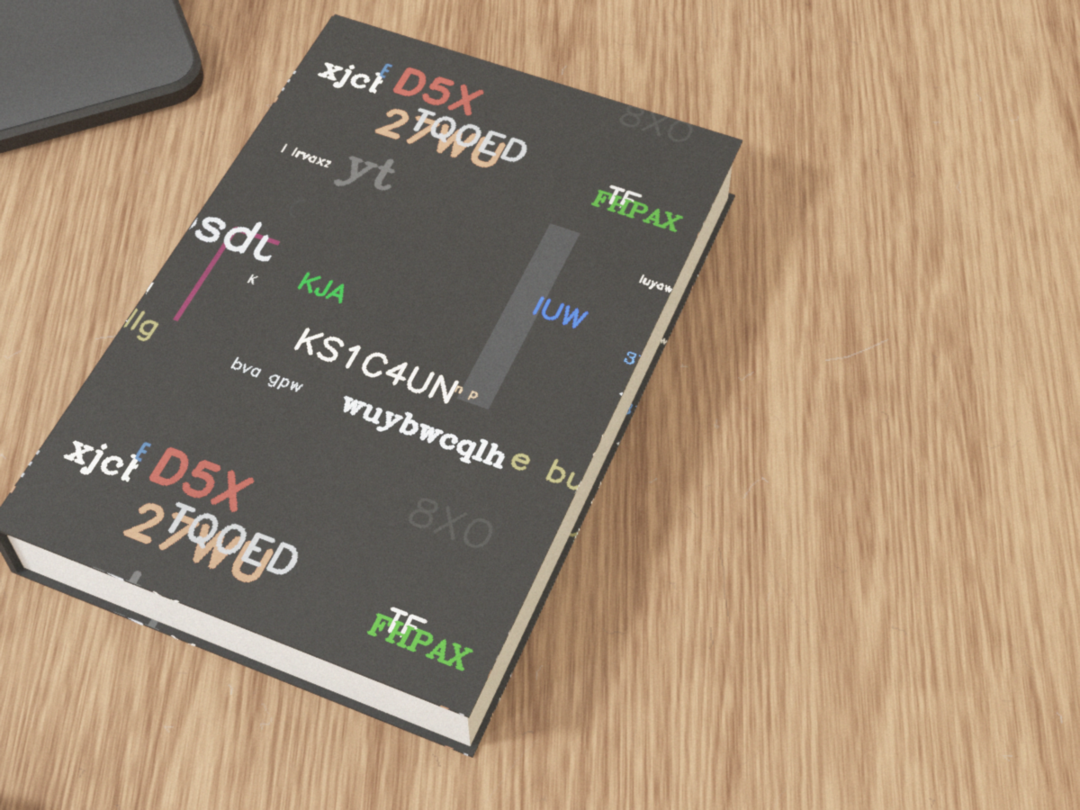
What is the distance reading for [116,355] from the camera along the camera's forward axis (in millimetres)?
428

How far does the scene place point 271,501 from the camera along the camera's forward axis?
406 mm

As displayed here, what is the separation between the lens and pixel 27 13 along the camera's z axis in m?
0.513

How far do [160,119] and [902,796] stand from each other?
0.274m

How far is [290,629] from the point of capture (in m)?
0.388

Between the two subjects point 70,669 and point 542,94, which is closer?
point 70,669

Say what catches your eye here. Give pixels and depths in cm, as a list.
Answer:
- book (380, 379): 42.4 cm

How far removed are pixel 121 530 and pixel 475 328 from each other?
9.7 centimetres

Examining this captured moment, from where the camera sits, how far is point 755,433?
0.443 meters

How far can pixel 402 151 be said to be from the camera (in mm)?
463

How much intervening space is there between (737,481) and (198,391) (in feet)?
0.435

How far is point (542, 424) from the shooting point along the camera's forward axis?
41.7cm

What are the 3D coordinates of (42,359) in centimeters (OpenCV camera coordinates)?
(-12.8, -1.2, 45.6)

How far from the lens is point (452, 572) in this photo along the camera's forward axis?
15.58 inches

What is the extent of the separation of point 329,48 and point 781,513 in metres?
0.178

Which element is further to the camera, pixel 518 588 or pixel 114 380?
pixel 114 380

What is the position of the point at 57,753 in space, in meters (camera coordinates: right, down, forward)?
(-0.108, 0.078, 0.398)

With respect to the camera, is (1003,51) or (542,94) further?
(1003,51)
